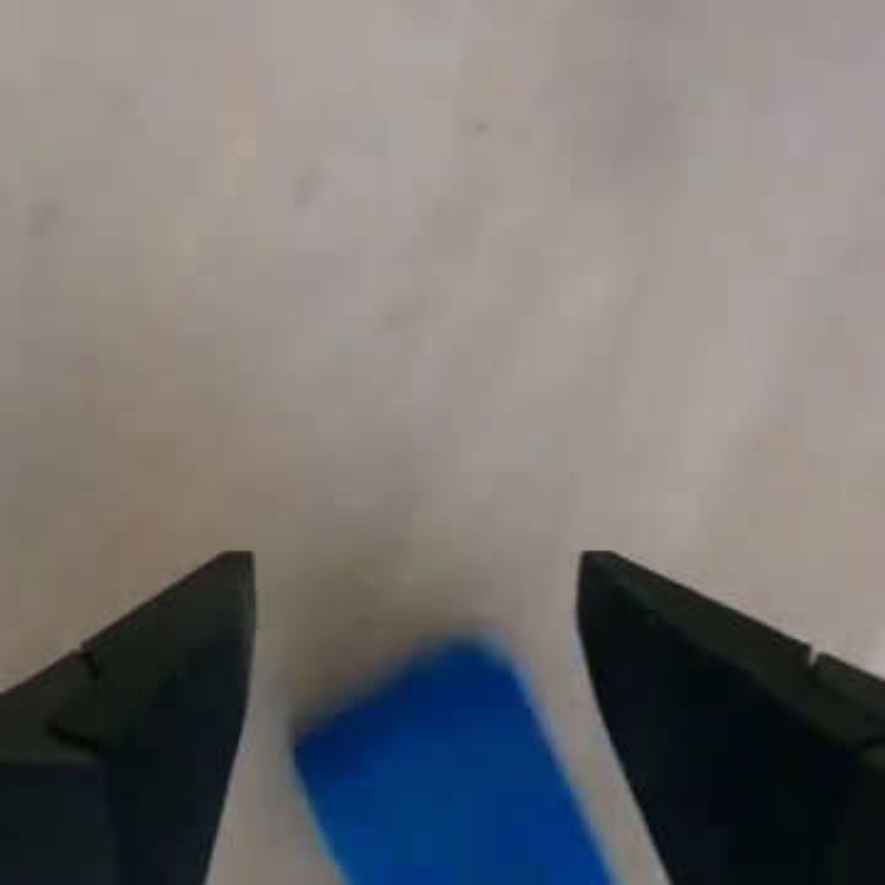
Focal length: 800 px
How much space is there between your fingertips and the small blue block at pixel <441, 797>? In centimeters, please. 3.5 cm
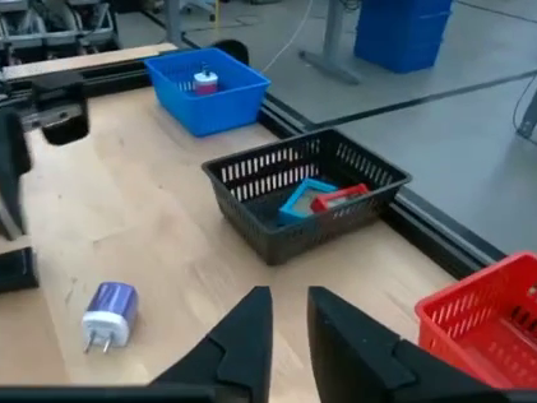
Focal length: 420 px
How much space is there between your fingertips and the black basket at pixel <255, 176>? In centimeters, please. 29.8 cm
